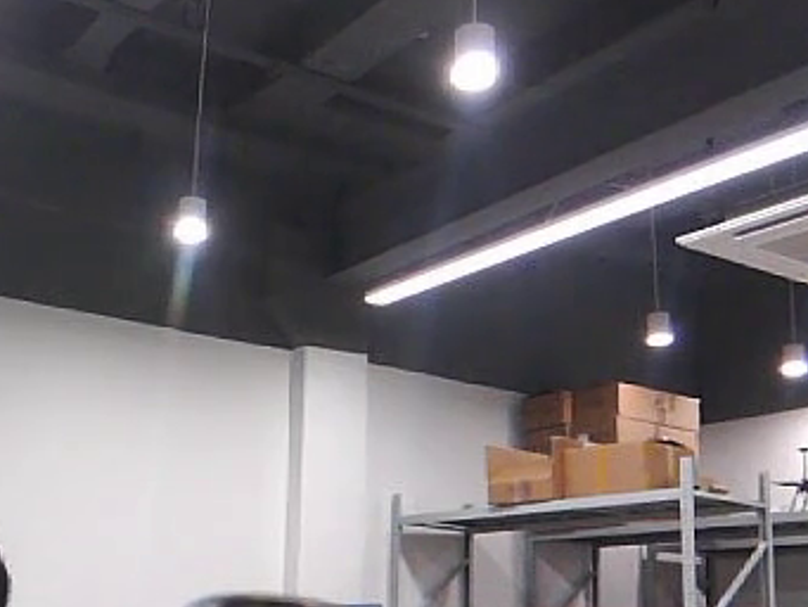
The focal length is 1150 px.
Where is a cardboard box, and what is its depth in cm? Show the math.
Position in the image: (517, 473)
Endpoints: (486, 475), (553, 475)
Size in pixels = 553 - 486 = 67 px
Physical size ≈ 28.6 cm
Distance = focal length × physical size / size in pixels = 1150 × 28.6 / 67 = 490.9 cm
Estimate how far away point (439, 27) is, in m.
3.77
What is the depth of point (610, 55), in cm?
376.3
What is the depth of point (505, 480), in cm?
469.8
